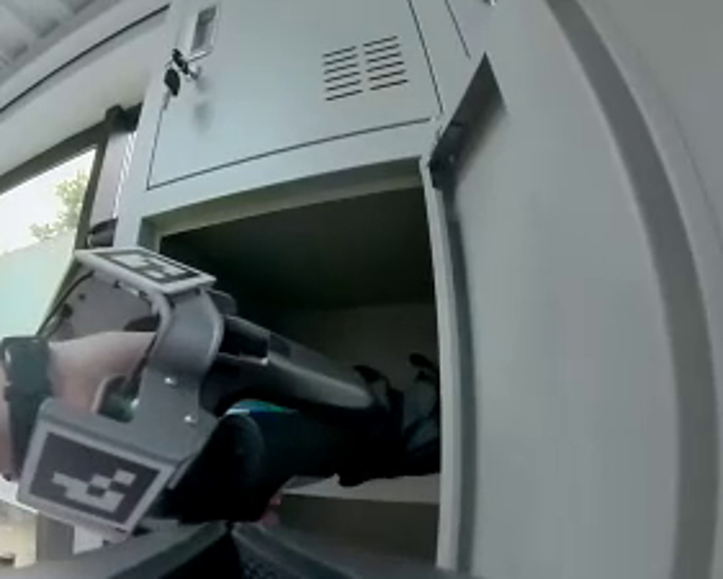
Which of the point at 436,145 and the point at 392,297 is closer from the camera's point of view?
the point at 436,145

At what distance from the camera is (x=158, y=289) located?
0.541ft

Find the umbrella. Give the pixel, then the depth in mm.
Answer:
(407, 415), 263 mm

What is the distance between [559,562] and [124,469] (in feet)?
0.51

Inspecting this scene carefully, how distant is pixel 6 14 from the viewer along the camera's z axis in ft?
3.54

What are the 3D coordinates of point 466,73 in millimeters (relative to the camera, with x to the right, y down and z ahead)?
(58, -110, 197)

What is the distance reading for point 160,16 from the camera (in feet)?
3.92

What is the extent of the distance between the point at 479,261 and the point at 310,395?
0.12 m

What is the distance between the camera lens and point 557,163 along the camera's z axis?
0.446 feet

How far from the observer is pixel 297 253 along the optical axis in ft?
1.31

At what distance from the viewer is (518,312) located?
180 mm

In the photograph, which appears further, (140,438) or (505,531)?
(505,531)

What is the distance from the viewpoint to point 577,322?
126 millimetres

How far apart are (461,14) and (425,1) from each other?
3.8 centimetres

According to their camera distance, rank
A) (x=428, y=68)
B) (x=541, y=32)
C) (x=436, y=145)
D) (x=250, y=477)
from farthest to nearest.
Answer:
1. (x=428, y=68)
2. (x=436, y=145)
3. (x=250, y=477)
4. (x=541, y=32)

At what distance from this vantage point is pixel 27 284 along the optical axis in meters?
1.30

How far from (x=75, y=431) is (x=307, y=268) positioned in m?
0.36

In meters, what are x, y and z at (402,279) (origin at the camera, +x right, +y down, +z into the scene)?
(0.054, -0.013, 0.527)
